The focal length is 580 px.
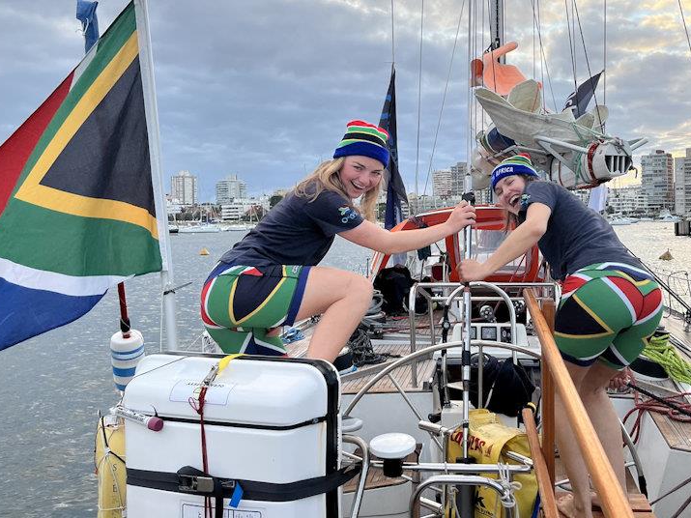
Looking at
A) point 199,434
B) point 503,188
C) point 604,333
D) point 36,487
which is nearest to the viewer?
point 199,434

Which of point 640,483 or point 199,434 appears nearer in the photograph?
point 199,434

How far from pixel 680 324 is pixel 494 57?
5.78m

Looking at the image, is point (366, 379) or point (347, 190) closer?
point (347, 190)

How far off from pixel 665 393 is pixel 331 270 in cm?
382

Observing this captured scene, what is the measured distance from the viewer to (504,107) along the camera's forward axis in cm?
715

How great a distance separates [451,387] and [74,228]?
2457mm

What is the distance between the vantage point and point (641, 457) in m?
4.31

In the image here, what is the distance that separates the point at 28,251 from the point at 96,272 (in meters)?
0.38

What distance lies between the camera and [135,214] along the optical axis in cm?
364

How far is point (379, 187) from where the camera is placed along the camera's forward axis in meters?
2.89

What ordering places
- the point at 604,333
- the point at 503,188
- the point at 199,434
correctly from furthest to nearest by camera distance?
the point at 503,188
the point at 604,333
the point at 199,434

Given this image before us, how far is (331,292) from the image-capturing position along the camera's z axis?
240cm

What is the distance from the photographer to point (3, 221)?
318 centimetres

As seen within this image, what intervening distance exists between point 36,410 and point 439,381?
9.65 m

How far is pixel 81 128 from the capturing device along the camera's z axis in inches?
137

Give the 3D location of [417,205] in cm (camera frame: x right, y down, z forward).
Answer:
(206, -153, 1645)

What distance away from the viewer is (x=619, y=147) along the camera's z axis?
6.24 meters

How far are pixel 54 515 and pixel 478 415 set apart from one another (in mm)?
6332

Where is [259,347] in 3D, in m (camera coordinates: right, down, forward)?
(-0.39, 0.40, 2.62)

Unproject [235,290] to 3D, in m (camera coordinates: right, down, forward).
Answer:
(-0.47, 0.13, 2.44)

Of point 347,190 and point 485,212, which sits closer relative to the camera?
point 347,190

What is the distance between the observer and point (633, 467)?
153 inches
